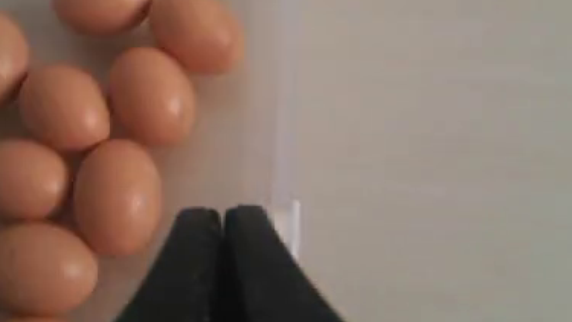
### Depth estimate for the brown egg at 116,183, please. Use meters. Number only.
0.35

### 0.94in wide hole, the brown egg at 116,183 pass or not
no

